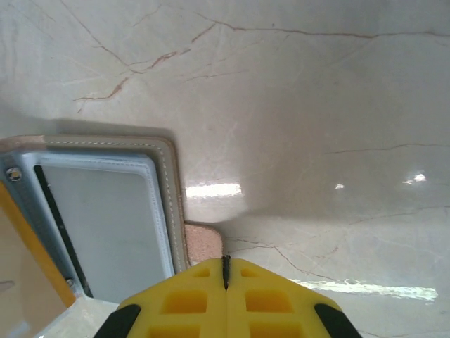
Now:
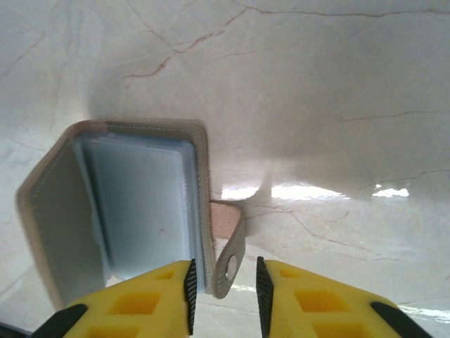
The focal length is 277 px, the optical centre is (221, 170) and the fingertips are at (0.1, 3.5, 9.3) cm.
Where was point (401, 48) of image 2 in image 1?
[396, 74]
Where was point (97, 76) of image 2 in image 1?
[43, 97]
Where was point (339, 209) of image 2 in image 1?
[327, 244]
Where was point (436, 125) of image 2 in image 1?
[434, 159]
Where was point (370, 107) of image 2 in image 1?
[361, 138]
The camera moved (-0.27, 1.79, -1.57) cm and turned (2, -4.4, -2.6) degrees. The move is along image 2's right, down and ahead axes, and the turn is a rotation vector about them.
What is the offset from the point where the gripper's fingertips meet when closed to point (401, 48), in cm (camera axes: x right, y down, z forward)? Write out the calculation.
Same point in image 1: (396, 74)
Lens distortion: small
Without the rotation = (396, 74) rotated by (-2, 4.4, 2.6) degrees = (429, 89)
Disparity in y = 89 - 48 = 41 px
Pixels from centre = 89 - 170 = -81 px
Depth = (focal length × move down - pixels from centre × move ahead) / disparity = (277 × 1.79 - (-81) × (-1.57)) / 41 = (495.83 - 127.17) / 41 = 368.66 / 41 = 9.0 cm
Right of the camera = (x - centre x) × depth / focal length = (401 - 221) × 9.0 / 277 = 5.8 cm
Down from the camera = (y - centre y) × depth / focal length = (48 - 170) × 9.0 / 277 = -4.0 cm
From the fingertips = (right, down, depth) - fingertips = (5.8, -4.0, 9.0) - (0.1, 3.5, 9.3) = (5.7, -7.5, -0.3) cm
Would the fingertips close on that exact spot? no
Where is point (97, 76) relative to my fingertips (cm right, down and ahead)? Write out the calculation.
Same point in image 1: (43, 97)
Lens distortion: small
Without the rotation = (43, 97) rotated by (-2, 4.4, 2.6) degrees = (76, 103)
Disparity in y = 103 - 76 = 27 px
Pixels from centre = 103 - 170 = -67 px
Depth = (focal length × move down - pixels from centre × move ahead) / disparity = (277 × 1.79 - (-67) × (-1.57)) / 27 = (495.83 - 105.19) / 27 = 390.64 / 27 = 14.5 cm
Right of the camera = (x - centre x) × depth / focal length = (97 - 221) × 14.5 / 277 = -6.5 cm
Down from the camera = (y - centre y) × depth / focal length = (76 - 170) × 14.5 / 277 = -4.9 cm
From the fingertips = (right, down, depth) - fingertips = (-6.5, -4.9, 14.5) - (0.1, 3.5, 9.3) = (-6.6, -8.4, 5.2) cm
Would the fingertips close on that exact spot? no
